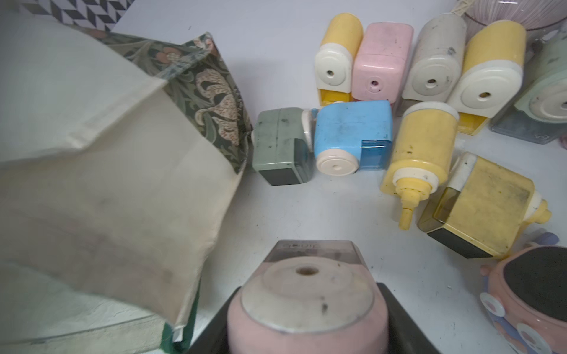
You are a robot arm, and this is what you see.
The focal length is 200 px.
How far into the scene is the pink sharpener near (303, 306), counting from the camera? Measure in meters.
Maybe 0.06 m.

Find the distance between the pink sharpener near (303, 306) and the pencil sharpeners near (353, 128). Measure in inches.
7 in

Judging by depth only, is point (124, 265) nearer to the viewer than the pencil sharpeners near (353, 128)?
yes

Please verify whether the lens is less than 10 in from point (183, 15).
no

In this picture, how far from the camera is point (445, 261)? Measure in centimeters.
Somewhere near 20 cm.

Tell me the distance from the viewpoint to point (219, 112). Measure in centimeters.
Close to 21 cm.

